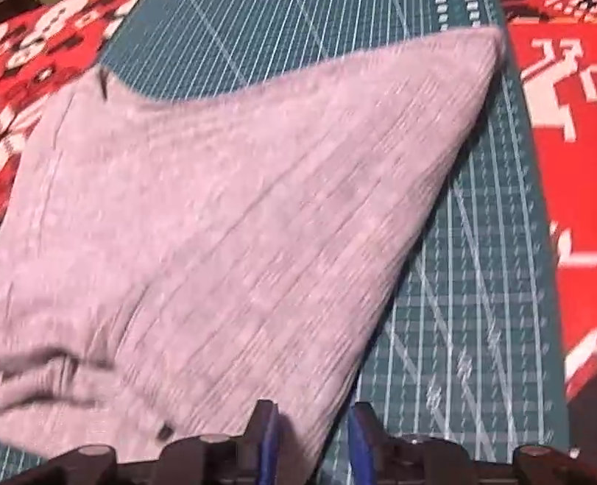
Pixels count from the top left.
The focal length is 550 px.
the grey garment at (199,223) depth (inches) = 8.7
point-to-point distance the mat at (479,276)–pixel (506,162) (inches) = 2.3
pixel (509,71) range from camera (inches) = 10.0
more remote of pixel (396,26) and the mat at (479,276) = pixel (396,26)
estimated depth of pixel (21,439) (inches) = 7.8
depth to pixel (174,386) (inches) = 7.1
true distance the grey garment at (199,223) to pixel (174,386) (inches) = 2.8
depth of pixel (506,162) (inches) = 8.7
